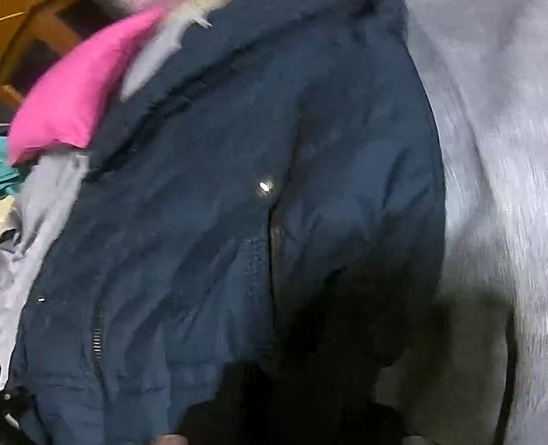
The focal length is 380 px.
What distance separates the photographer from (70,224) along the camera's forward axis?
41.0 centimetres

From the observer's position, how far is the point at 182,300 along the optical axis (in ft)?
0.589

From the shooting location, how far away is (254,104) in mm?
253

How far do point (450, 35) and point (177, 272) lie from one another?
23.0 centimetres

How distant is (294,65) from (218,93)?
92mm

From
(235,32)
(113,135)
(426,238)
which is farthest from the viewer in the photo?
(113,135)

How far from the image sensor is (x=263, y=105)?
0.804 feet

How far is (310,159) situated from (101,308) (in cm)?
17.3

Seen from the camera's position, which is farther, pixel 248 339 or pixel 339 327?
pixel 248 339

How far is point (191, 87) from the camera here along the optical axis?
0.360 metres

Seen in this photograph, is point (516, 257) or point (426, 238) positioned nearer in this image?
point (516, 257)

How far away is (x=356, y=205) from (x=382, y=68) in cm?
9.1

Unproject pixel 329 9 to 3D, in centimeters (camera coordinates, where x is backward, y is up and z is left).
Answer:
(-27.1, 17.8, -4.3)

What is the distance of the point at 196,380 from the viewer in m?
0.158

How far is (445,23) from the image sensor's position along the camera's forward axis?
0.227 metres

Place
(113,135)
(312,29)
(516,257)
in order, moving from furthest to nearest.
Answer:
(113,135), (312,29), (516,257)

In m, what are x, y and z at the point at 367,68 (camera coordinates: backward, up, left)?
(-0.195, 0.089, -0.051)

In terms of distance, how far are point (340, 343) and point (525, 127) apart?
11.9 centimetres

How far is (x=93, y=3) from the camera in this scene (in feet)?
3.343

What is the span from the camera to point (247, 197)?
19.7 centimetres

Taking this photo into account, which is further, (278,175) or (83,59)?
(83,59)

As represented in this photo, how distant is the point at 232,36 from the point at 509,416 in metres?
0.361

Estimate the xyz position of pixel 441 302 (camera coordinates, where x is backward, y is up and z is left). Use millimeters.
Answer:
(-125, -28, -61)
